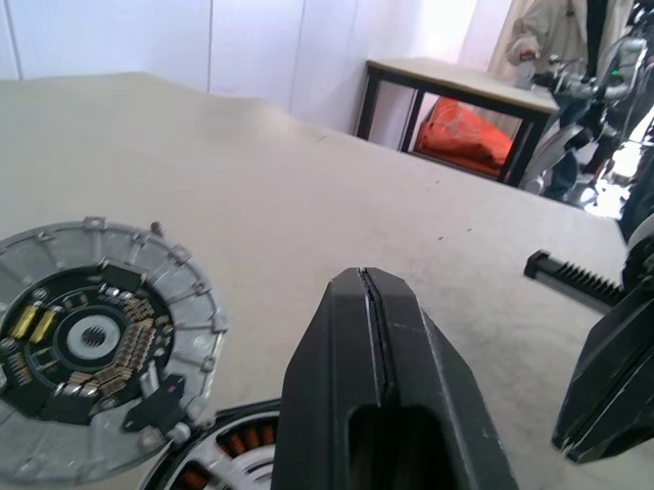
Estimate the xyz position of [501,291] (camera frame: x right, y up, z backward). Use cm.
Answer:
(13.9, -3.4, -31.5)

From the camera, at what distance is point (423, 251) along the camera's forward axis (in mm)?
344

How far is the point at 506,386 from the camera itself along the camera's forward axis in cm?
22.7

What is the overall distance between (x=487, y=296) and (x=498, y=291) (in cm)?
1.5

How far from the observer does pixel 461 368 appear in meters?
0.067

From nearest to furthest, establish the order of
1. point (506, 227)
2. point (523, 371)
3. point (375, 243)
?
point (523, 371) → point (375, 243) → point (506, 227)

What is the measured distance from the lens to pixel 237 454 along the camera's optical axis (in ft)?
0.457

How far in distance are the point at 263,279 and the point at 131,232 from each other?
0.114m

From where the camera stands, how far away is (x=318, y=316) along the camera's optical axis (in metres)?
0.077

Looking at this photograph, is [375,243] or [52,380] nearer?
[52,380]

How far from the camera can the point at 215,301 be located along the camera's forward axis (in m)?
0.158

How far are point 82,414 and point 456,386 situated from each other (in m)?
0.119

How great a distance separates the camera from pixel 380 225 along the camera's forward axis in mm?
370

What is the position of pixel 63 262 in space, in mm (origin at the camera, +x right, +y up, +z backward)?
(-95, -5, -144)

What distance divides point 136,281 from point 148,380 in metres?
0.038

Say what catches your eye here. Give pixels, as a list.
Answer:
- dark-legged side table (460, 86)

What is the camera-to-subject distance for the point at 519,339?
0.875ft

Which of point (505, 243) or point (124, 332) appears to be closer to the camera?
point (124, 332)
